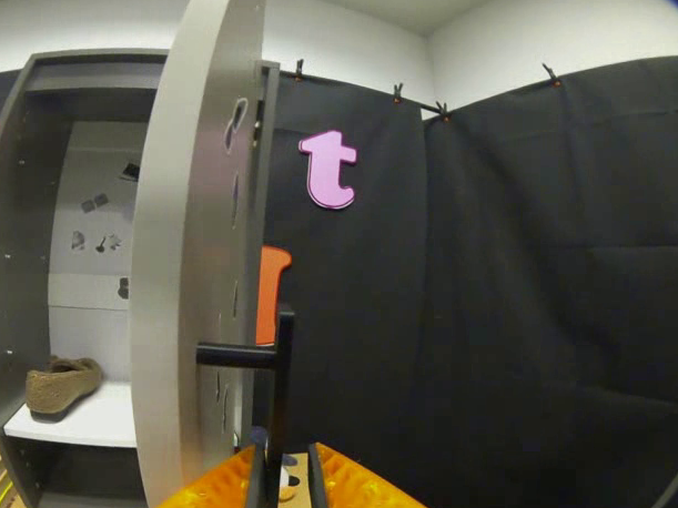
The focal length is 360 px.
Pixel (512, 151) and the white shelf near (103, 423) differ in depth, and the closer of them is the white shelf near (103, 423).
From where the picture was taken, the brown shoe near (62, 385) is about 36.0 centimetres away.
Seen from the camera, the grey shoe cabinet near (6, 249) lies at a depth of 34.4 centimetres.
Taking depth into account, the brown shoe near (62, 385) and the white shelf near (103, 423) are 8.5 centimetres apart.
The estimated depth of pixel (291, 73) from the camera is 93.4 centimetres.
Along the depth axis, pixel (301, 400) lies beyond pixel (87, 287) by 29.6 centimetres.
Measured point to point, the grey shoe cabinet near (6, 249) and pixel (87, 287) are 23.2 centimetres apart.
